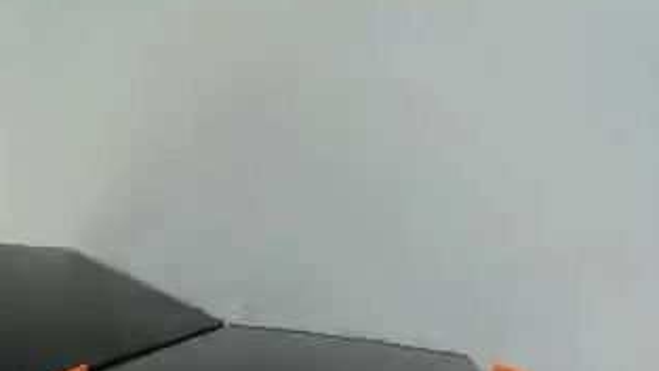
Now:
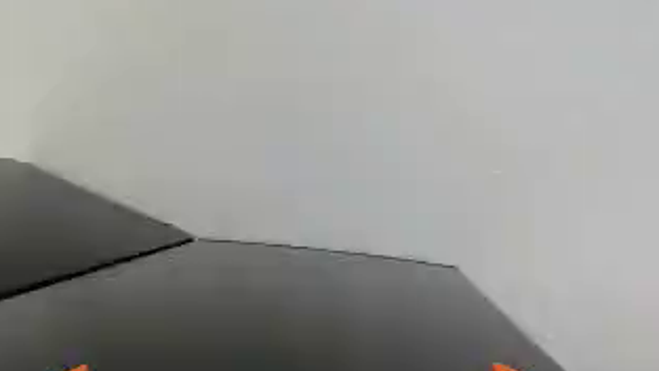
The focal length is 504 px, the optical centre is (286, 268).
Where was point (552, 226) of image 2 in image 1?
[555, 320]
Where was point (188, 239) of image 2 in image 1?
[218, 324]
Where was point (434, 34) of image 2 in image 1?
[442, 151]
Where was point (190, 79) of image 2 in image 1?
[227, 183]
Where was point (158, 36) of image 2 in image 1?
[201, 147]
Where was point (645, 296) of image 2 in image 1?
out of view
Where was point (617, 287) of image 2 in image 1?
out of view
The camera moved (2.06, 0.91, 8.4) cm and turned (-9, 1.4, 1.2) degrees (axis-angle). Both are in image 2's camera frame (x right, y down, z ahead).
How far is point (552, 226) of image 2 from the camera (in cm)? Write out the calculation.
Same point in image 1: (555, 320)
Lens distortion: small
Corrected for the turn = (555, 320) rotated by (9, -1.4, -1.2) degrees = (539, 235)
Parallax in x = 539 − 552 = -13 px
Pixels from centre = 539 − 286 = 253 px
Depth = (focal length × move right − pixels from centre × move ahead) / parallax = (504 × 2.06 − 253 × 8.4) / (-13) = (1038.24 − 2125.2) / (-13) = -1086.96 / (-13) = 83.6 cm
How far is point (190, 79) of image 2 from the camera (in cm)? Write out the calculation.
Same point in image 1: (227, 183)
Lens distortion: small
Corrected for the turn = (227, 183) rotated by (9, -1.4, -1.2) degrees = (209, 100)
Parallax in y = 100 − 79 = 21 px
Pixels from centre = 100 − 268 = -168 px
Depth = (focal length × move down − pixels from centre × move ahead) / parallax = (504 × 0.91 − (-168) × 8.4) / 21 = (458.64 − (-1411.2)) / 21 = 1869.84 / 21 = 89.0 cm
